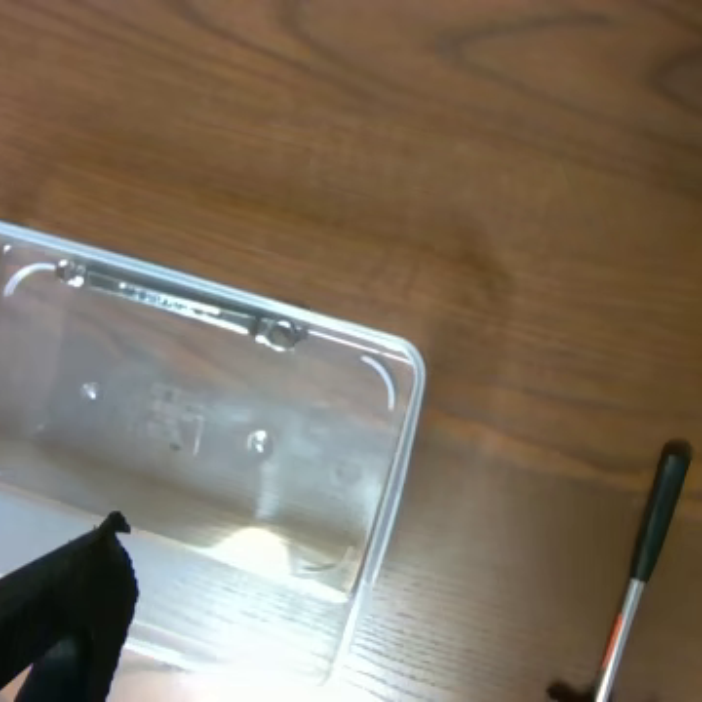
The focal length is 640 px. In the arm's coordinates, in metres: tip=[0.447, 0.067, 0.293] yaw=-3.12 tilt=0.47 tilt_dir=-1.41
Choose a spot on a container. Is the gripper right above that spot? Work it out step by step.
Container: at (55, 383)
Spot straight below the gripper: (463, 424)
Error right in the image ~ -0.274 m
Error up in the image ~ 0.023 m
Image right, in the arm's axes = (cos(yaw), sin(yaw)) = (cos(-3.12), sin(-3.12)) = (-1.000, -0.022)
Image up, in the arm's axes = (-sin(yaw), cos(yaw)) = (0.022, -1.000)
Move = error right * image right + error up * image up = -0.274 * (-1.000, -0.022) + 0.023 * (0.022, -1.000) = (0.275, -0.017) m
Target = tip + move = (0.447, 0.067) + (0.275, -0.017) = (0.722, 0.050) m
Length of the move = sqrt(0.275**2 + (-0.017)**2) = 0.276 m
Lined up (within 0.02 m)? 0.276 >= 0.02, so no
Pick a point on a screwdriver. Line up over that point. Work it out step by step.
Screwdriver: at (675, 455)
Spot straight below the gripper: (463, 424)
Error right in the image ~ 0.130 m
Error up in the image ~ -0.016 m
Image right, in the arm's axes = (cos(yaw), sin(yaw)) = (cos(-3.12), sin(-3.12)) = (-1.000, -0.022)
Image up, in the arm's axes = (-sin(yaw), cos(yaw)) = (0.022, -1.000)
Move = error right * image right + error up * image up = 0.130 * (-1.000, -0.022) + (-0.016) * (0.022, -1.000) = (-0.130, 0.013) m
Target = tip + move = (0.447, 0.067) + (-0.130, 0.013) = (0.317, 0.080) m
Length of the move = sqrt((-0.130)**2 + 0.013**2) = 0.131 m
Already lined up (within 0.02 m)? 0.131 >= 0.02, so no
